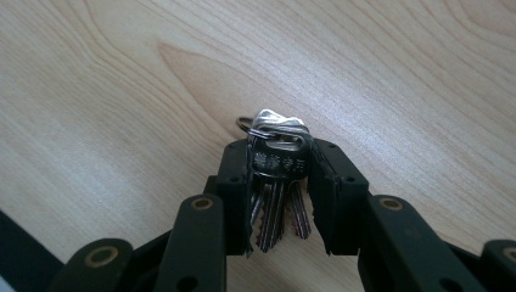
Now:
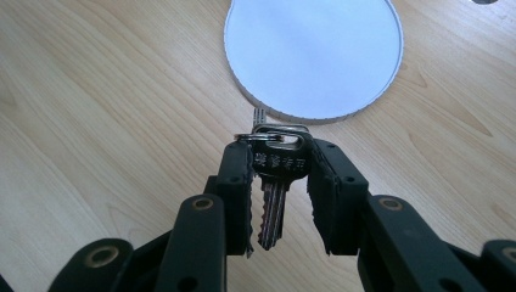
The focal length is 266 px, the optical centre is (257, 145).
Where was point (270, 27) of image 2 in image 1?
out of view
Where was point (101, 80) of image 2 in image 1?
out of view
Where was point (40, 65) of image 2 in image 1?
out of view
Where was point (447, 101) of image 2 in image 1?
out of view
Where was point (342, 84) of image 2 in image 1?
out of view
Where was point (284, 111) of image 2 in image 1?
out of view
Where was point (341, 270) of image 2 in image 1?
[493, 34]
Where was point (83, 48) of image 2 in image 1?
out of view
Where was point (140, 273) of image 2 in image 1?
on the gripper
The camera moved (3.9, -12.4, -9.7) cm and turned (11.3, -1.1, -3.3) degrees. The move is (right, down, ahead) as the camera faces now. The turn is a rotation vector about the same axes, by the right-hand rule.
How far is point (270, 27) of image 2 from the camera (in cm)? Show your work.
In image 1: out of view, so can't triangulate
Estimated depth: about 25.5 cm
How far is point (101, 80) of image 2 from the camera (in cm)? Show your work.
In image 1: out of view, so can't triangulate
Estimated depth: about 25.8 cm
